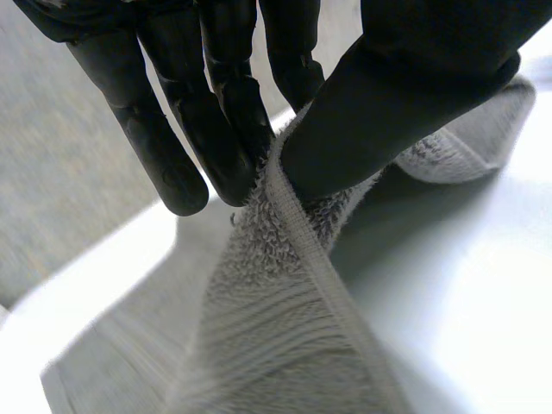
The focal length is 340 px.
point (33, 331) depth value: 48 cm
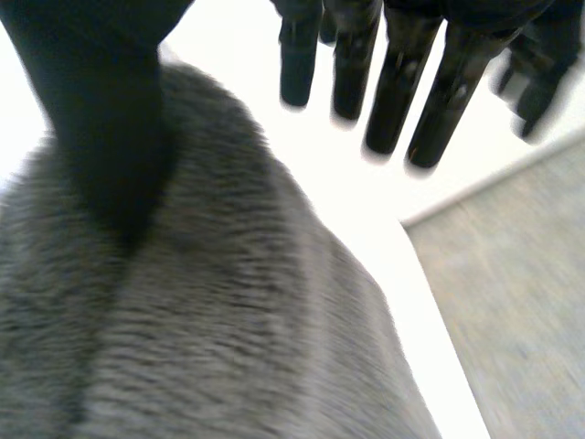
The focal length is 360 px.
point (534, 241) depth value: 67 cm
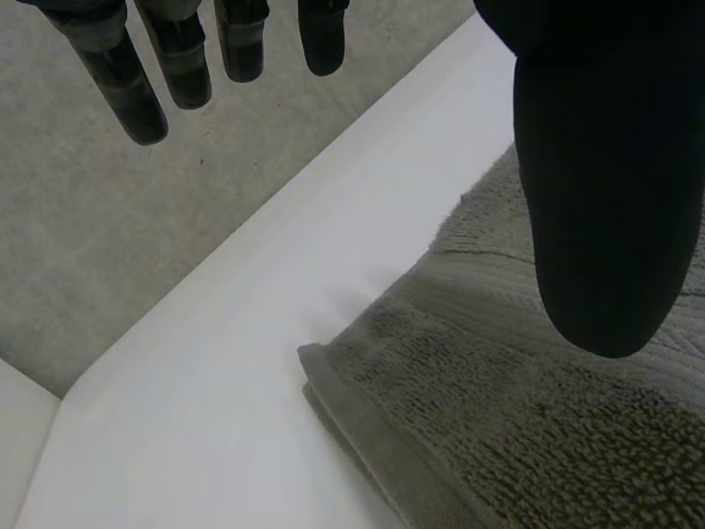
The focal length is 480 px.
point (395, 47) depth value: 69 cm
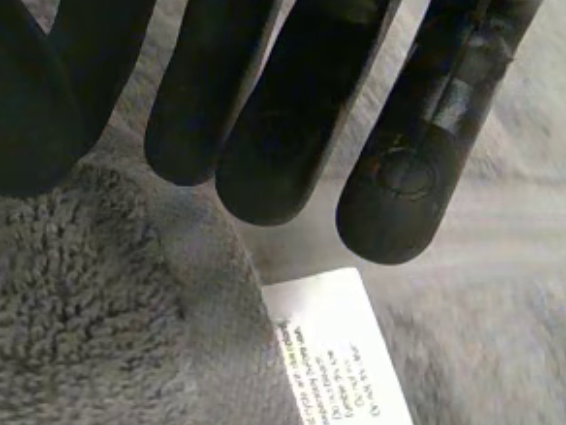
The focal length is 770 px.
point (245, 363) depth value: 15 cm
